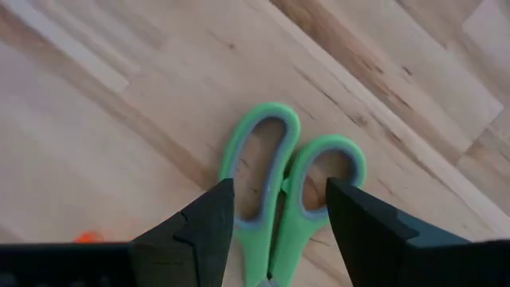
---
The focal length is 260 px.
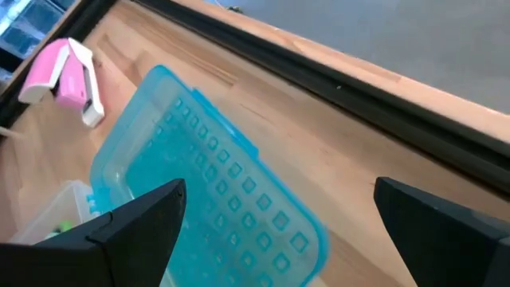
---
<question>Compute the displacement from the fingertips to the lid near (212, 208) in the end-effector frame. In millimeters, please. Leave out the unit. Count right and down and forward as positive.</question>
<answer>(-48, 64, 80)</answer>
